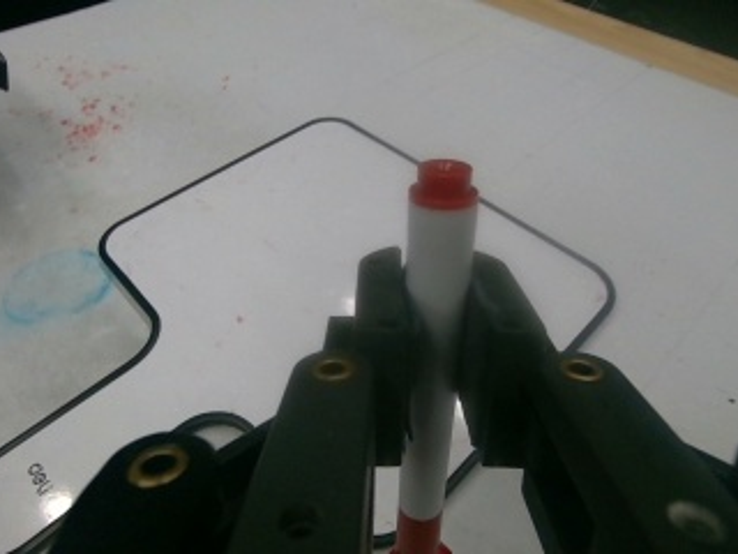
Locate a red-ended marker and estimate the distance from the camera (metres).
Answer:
(437, 266), 0.085 metres

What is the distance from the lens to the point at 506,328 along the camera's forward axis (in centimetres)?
7.5

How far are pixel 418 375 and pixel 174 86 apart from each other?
33.1 cm

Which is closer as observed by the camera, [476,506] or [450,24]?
[476,506]

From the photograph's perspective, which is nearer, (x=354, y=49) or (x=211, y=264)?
(x=211, y=264)

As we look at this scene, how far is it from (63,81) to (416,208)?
14.79 inches

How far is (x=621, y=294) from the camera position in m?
0.224

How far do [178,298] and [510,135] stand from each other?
0.697 ft

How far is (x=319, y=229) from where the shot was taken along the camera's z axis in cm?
25.1

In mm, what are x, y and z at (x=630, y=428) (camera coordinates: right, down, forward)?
(31, 18, 58)

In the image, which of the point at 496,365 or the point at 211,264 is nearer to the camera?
the point at 496,365

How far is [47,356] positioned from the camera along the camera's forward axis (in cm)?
21.3

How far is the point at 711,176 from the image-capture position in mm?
275

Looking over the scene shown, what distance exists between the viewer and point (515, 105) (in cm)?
32.6

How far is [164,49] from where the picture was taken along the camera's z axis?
38.7 cm

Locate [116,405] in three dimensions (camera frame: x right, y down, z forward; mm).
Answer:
(-96, 49, 194)

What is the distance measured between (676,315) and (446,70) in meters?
0.232

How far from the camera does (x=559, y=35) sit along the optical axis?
1.275 feet
